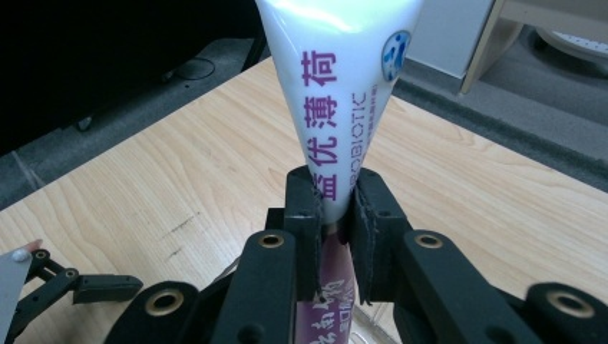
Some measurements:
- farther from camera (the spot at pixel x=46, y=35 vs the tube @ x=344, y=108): spot at pixel x=46, y=35
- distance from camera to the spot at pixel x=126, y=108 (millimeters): 1364
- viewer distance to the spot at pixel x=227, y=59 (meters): 1.578
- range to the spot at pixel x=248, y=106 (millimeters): 385
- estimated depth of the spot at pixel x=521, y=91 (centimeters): 130.2
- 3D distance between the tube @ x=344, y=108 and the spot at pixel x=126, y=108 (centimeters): 153.5
